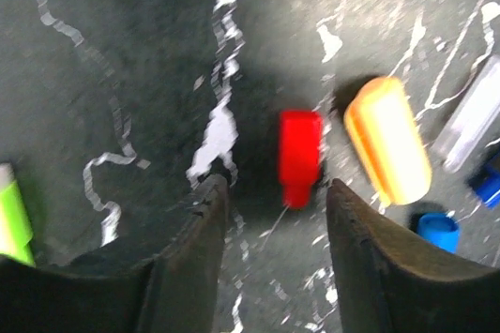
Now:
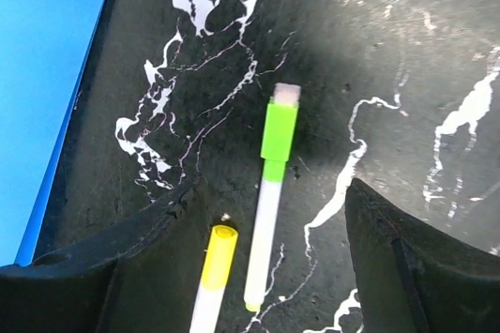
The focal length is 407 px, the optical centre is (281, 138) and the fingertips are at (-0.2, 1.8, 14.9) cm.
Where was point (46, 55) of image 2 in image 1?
out of view
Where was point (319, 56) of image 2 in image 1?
[19, 126]
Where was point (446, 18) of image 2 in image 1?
[145, 49]
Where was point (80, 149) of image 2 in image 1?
out of view
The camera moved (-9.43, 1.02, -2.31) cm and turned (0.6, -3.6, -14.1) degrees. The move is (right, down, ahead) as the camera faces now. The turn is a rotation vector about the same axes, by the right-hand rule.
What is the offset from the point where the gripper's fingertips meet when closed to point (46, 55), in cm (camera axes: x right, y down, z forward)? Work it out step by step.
Match in image 1: out of view, so can't triangulate
Depth ≈ 16.6 cm
Right of the camera = (x − centre x) × depth / focal length = (46 − 281) × 16.6 / 407 = -9.6 cm
Down from the camera = (y − centre y) × depth / focal length = (55 − 138) × 16.6 / 407 = -3.4 cm
From the fingertips = (right, down, depth) − fingertips = (-9.6, -3.4, 16.6) − (-0.2, 1.8, 14.9) = (-9.4, -5.2, 1.7) cm
Between the fingers? no
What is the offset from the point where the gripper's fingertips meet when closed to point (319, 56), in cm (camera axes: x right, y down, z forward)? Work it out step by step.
Match in image 1: (19, 126)
Lens distortion: small
With the camera's turn undone = (19, 126) rotated by (-0.6, 3.6, 14.1) degrees = (64, 73)
Disparity in x = 64 − 319 = -255 px
Pixels from centre = 64 − 281 = -217 px
Depth = (focal length × move right − pixels from centre × move ahead) / disparity = (407 × (-9.43) − (-217) × (-2.31)) / (-255) = (-3838.01 − 501.27) / (-255) = -4339.28 / (-255) = 17.0 cm
Right of the camera = (x − centre x) × depth / focal length = (319 − 281) × 17.0 / 407 = 1.6 cm
Down from the camera = (y − centre y) × depth / focal length = (56 − 138) × 17.0 / 407 = -3.4 cm
From the fingertips = (right, down, depth) − fingertips = (1.6, -3.4, 17.0) − (-0.2, 1.8, 14.9) = (1.8, -5.2, 2.1) cm
Between the fingers? no
